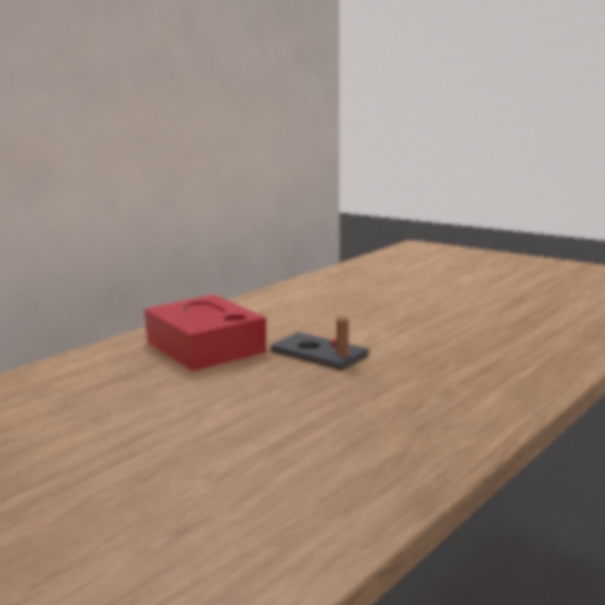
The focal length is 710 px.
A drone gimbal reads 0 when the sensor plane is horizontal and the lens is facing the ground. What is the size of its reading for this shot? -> About 73°.
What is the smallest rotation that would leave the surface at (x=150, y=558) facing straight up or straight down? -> About 0°.
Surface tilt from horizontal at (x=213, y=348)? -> About 90°.
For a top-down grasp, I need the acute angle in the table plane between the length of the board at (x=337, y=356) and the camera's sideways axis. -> About 37°.
